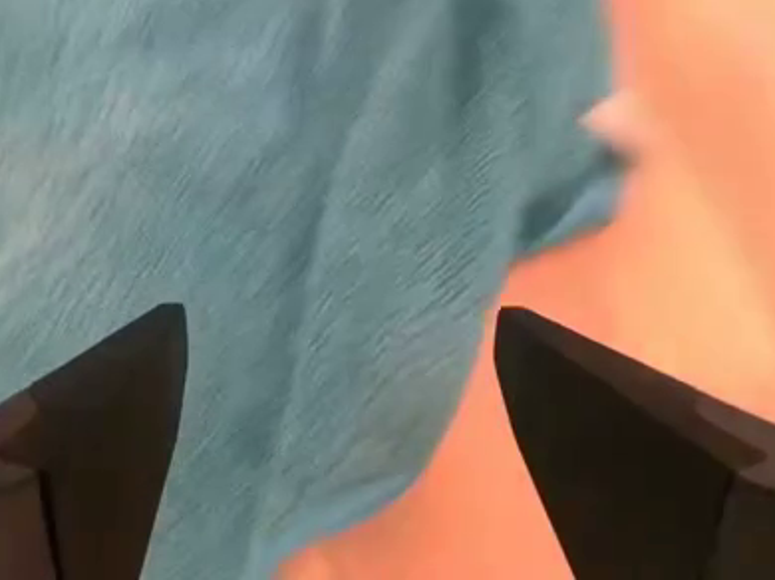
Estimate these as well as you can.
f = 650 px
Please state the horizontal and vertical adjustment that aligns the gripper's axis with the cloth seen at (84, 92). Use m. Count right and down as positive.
[-0.07, -0.03]

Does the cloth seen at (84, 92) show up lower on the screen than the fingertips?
no

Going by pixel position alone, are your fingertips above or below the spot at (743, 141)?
below

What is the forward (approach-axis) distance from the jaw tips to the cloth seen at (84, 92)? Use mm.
80

